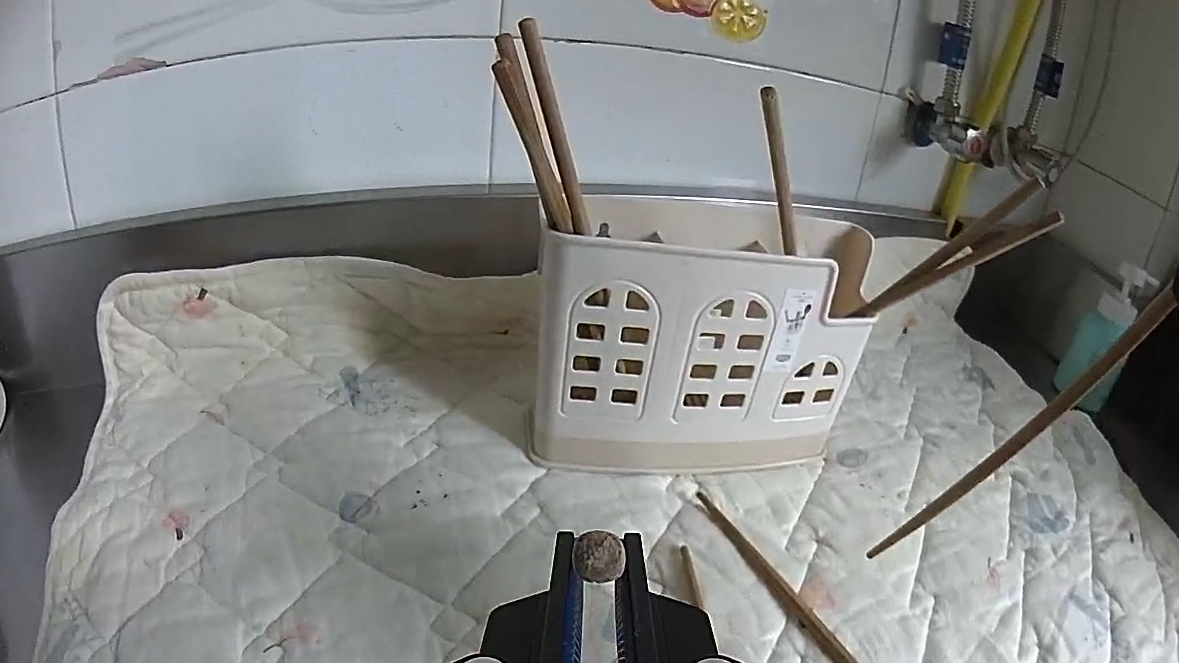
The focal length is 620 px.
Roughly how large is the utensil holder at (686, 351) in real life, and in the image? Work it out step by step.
Actual size ≈ 15.8 cm
Edges: (696, 471), (710, 201)
Size in pixels = √((710 − 696)² + (471 − 201)²) = 270 px
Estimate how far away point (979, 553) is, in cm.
32.3
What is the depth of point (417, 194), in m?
0.392
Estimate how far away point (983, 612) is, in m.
0.285
